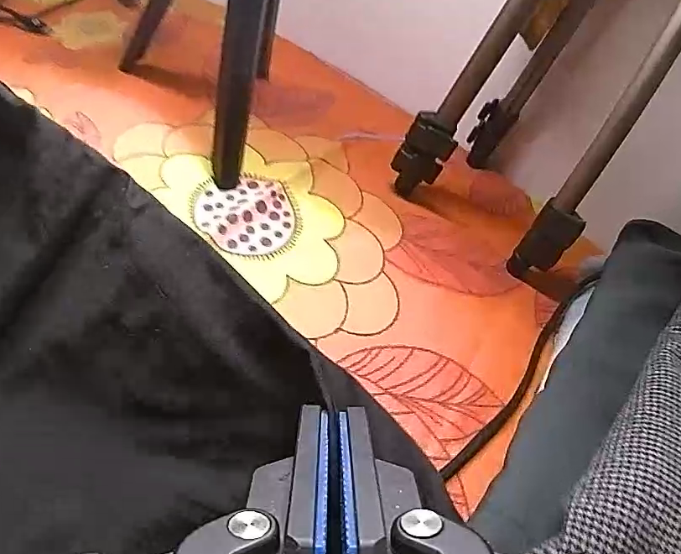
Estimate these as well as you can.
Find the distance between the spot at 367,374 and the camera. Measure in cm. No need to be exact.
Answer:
About 22 cm
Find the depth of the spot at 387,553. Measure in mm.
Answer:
About 74 mm
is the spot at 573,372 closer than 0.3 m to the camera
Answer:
Yes
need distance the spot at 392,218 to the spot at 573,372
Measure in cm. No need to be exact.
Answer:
About 13 cm
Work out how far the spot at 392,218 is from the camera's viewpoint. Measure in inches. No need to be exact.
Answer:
About 11 in
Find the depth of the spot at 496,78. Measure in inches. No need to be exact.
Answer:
About 13 in
